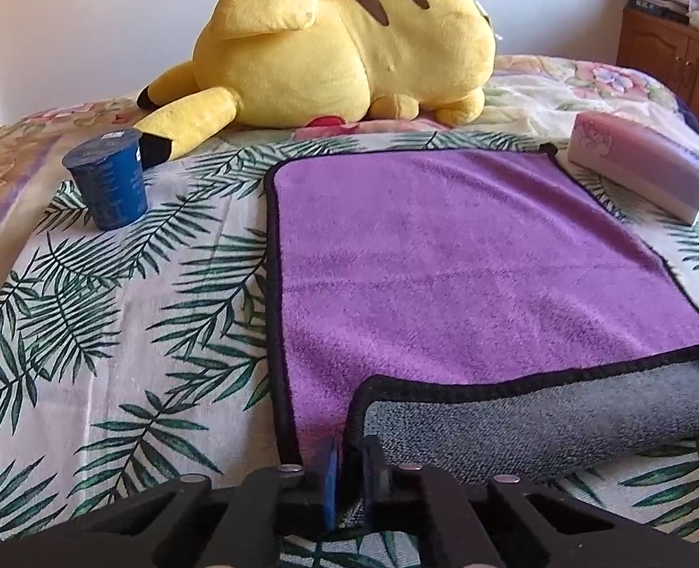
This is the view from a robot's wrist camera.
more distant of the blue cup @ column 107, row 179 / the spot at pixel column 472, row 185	The spot at pixel column 472, row 185
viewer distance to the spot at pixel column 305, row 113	481 mm
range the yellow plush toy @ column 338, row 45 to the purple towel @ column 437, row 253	326 mm
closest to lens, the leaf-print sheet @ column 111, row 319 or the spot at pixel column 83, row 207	The leaf-print sheet @ column 111, row 319
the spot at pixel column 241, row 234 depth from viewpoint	301 mm
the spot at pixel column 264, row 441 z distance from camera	175 mm
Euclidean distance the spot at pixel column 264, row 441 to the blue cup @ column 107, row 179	235 mm
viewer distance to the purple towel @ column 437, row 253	272 mm
